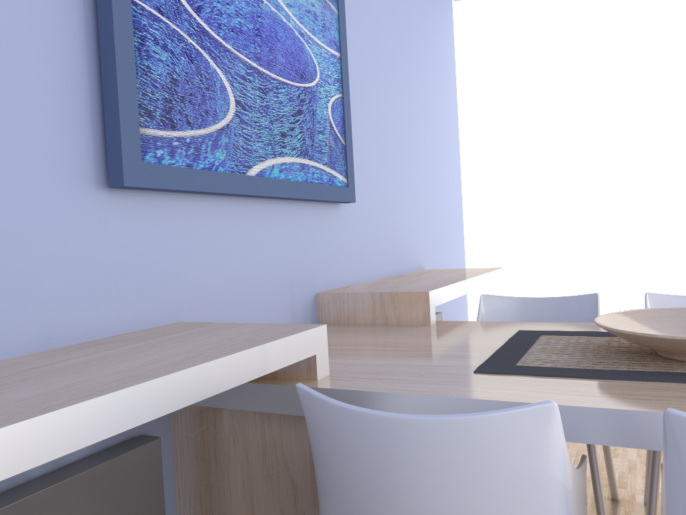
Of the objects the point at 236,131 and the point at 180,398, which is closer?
the point at 180,398

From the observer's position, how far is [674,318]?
1.60 metres

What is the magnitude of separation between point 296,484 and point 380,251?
161 cm

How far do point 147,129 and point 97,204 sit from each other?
0.72 ft

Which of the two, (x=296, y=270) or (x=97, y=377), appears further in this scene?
(x=296, y=270)

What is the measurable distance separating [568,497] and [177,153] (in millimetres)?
1194

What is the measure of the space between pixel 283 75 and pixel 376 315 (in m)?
0.92

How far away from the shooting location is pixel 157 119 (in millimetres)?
1494

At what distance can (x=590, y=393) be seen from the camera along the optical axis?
114cm

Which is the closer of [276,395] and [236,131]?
[276,395]

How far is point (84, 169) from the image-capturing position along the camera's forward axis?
54.1 inches

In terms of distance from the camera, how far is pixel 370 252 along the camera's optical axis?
2.79 meters

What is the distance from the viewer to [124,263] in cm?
147

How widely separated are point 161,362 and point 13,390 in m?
0.24

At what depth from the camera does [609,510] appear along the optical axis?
85.4 inches

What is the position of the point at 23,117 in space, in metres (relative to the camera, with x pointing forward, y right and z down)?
(1.24, -0.67, -0.29)

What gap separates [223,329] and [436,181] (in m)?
2.54

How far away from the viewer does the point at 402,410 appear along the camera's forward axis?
122 cm

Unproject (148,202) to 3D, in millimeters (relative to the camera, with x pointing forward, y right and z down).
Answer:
(1548, -507, -142)

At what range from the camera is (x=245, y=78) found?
183cm

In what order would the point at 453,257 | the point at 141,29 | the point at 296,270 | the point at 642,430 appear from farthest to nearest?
the point at 453,257 > the point at 296,270 > the point at 141,29 > the point at 642,430

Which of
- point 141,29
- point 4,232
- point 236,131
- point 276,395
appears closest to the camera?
point 4,232

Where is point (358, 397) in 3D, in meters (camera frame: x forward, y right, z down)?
(1.27, 0.03, 0.30)
